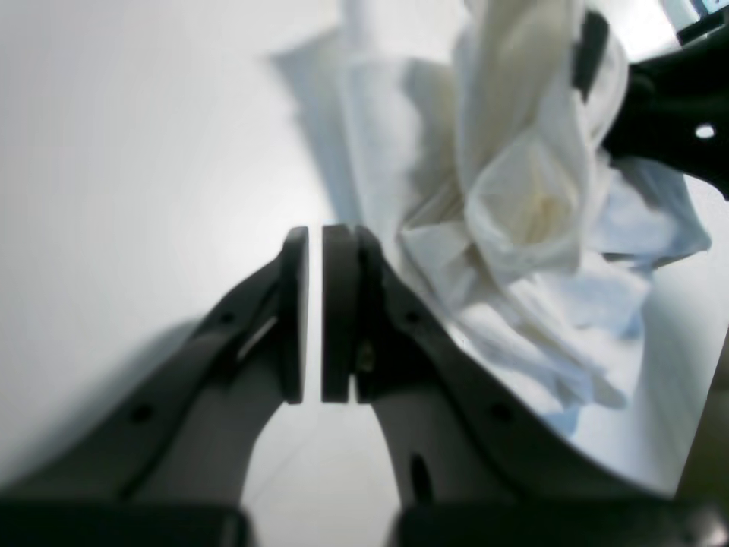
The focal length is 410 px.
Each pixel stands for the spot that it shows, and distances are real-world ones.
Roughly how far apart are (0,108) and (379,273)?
126 millimetres

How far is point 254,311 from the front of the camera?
0.084 meters

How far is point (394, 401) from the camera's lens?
0.291 ft

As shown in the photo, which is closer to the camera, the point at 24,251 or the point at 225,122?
the point at 24,251

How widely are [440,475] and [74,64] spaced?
16.3 centimetres

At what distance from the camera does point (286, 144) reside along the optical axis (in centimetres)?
17.0

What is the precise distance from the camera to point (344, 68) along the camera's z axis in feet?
0.650

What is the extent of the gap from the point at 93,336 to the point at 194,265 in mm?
38

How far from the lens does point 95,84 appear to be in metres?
0.132

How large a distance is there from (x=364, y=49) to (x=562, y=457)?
0.198m

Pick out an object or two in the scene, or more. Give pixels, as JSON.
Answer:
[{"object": "cloth", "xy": [515, 229]}]

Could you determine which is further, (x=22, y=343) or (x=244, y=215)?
(x=244, y=215)

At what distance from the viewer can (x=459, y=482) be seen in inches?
2.49

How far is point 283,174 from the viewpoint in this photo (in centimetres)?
16.6

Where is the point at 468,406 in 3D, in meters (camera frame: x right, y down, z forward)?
(0.016, 0.020, 0.064)

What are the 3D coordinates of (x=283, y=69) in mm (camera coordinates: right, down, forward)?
(-36, -89, 178)

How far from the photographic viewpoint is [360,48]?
7.93 inches
